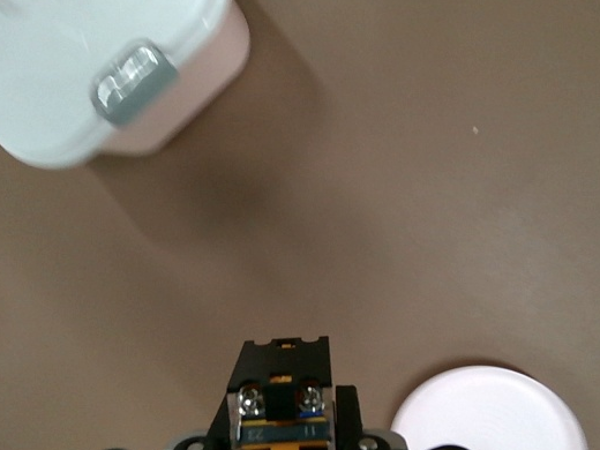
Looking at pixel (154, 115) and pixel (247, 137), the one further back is pixel (247, 137).
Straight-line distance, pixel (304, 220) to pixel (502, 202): twenty centimetres.
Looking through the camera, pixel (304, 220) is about forty-seven centimetres away.
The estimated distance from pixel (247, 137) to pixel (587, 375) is forty-two centimetres.
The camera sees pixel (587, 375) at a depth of forty-two centimetres.
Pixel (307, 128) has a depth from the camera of forty-seven centimetres.
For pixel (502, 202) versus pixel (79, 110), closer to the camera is pixel (79, 110).
